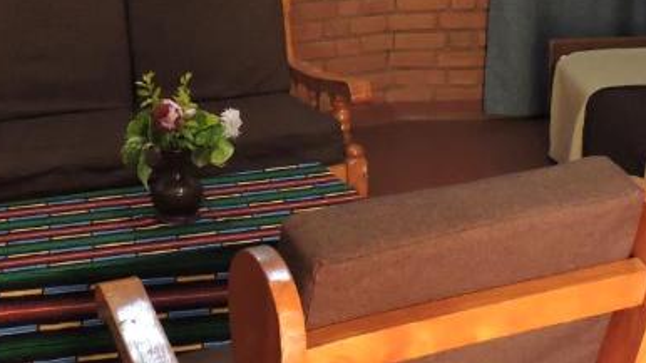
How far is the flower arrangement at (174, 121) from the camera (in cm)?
317.4
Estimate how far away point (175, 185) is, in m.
3.168
